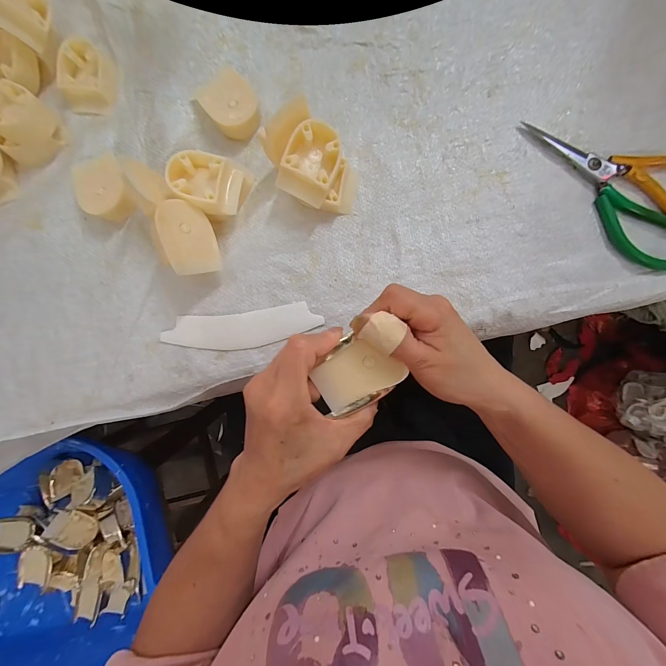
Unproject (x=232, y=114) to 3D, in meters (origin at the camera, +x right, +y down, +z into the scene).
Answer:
(-0.098, -0.212, 0.290)

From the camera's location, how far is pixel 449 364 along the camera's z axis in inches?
7.46

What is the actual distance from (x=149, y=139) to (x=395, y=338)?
1.056 ft

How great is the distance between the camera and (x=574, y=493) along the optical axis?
0.705 ft

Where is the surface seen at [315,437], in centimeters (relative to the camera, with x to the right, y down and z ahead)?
(-1.2, 6.7, 19.3)

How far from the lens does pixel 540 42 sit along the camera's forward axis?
0.297m

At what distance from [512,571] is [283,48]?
483 mm

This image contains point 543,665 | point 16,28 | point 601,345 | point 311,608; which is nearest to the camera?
point 543,665

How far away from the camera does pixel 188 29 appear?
0.966 feet

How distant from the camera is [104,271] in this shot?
0.986 ft

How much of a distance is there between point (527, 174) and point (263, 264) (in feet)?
0.892

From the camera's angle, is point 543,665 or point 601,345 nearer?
point 543,665

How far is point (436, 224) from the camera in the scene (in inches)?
11.49

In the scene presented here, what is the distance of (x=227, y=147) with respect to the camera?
306 mm

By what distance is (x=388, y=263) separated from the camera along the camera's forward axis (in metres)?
0.292

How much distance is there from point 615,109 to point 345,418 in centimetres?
38.9

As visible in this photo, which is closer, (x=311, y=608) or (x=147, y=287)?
(x=311, y=608)

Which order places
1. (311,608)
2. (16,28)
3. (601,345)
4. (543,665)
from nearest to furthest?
(543,665)
(311,608)
(16,28)
(601,345)

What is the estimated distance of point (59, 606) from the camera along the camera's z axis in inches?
21.09

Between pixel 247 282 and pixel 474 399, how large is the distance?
0.741ft

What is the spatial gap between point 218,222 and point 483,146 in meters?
0.271

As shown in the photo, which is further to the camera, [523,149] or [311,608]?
[523,149]

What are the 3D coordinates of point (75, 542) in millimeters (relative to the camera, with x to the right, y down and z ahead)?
(-378, 306, 437)
